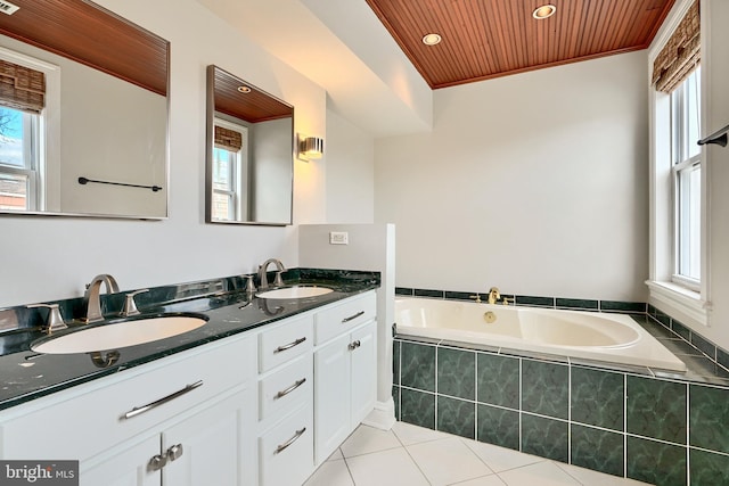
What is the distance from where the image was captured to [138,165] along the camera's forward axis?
1.43 m

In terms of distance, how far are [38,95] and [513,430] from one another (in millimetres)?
2520

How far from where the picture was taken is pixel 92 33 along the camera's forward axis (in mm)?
1289

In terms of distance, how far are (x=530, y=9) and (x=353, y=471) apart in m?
2.86

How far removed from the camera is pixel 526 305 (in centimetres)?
301

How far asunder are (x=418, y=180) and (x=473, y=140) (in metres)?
0.61

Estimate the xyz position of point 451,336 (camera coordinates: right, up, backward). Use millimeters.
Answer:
(535, -574, -2182)

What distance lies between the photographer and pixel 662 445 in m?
1.63

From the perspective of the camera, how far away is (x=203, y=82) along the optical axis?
173 centimetres

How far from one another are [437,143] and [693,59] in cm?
181

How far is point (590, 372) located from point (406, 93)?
2219 millimetres

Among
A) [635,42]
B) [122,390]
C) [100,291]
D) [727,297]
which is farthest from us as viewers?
[635,42]

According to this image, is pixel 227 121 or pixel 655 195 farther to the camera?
pixel 655 195

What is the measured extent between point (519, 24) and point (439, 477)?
2784 millimetres

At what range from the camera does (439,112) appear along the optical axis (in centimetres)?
337

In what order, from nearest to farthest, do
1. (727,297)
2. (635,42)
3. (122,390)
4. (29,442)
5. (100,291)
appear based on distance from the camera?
1. (29,442)
2. (122,390)
3. (100,291)
4. (727,297)
5. (635,42)

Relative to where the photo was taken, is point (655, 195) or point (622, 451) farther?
point (655, 195)

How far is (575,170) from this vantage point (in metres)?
2.88

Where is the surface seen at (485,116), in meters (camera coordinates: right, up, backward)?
(1.09, 1.14, -3.20)

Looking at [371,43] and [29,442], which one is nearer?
[29,442]

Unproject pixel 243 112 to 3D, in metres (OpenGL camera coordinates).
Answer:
(-0.67, 0.72, -1.96)

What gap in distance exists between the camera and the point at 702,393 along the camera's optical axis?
1.55 metres

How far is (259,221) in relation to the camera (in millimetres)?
2053
